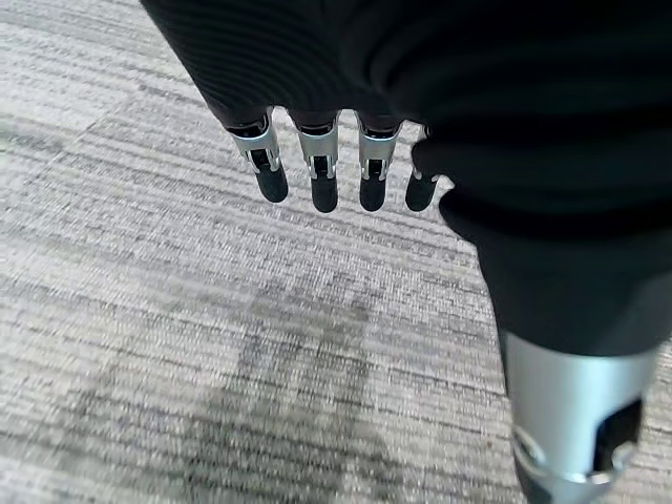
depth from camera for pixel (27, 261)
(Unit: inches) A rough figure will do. ~7 in
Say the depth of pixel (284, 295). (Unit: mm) ~209 mm
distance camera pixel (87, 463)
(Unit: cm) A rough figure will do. ~14 cm
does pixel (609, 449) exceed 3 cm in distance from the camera yes
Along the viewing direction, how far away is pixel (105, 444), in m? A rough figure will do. ~0.15 m
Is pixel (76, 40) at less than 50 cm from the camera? yes
